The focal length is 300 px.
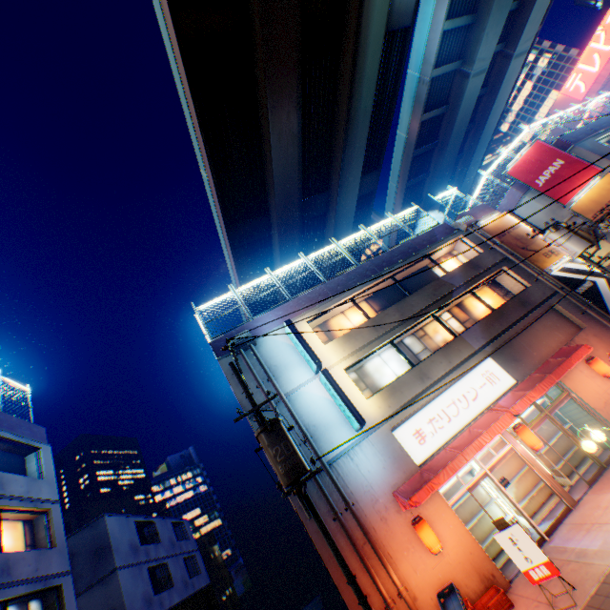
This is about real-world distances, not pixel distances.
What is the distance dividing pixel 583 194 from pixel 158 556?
37521 mm

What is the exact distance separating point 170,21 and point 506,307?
22.6 meters

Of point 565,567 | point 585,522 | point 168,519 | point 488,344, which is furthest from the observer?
point 168,519

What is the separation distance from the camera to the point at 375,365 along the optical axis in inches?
572

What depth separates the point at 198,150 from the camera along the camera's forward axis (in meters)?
22.1

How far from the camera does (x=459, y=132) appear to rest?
1219 inches

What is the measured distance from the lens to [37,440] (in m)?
15.1

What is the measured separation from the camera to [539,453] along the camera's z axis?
1312cm

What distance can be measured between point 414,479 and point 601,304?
1344cm

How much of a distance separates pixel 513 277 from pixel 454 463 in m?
11.3

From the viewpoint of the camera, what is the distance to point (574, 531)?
9359 mm

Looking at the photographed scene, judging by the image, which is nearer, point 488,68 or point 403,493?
point 403,493

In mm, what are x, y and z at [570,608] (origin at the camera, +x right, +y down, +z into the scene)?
(6130, 7010, 7043)

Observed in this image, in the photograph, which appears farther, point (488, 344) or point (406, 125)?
point (406, 125)

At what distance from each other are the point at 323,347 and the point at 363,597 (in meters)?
8.35

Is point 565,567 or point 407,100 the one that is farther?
point 407,100

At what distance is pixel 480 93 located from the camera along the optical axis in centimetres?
3048

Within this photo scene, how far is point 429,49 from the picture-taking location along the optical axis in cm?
2459

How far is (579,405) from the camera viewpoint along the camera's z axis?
12.6m

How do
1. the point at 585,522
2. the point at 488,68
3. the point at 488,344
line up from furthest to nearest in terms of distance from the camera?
the point at 488,68 → the point at 488,344 → the point at 585,522

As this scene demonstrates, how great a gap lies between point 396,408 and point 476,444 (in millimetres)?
2923

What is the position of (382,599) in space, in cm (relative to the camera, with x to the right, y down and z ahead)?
(230, 871, 903)

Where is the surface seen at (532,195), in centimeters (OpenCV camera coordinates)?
(1528, -734, 2050)
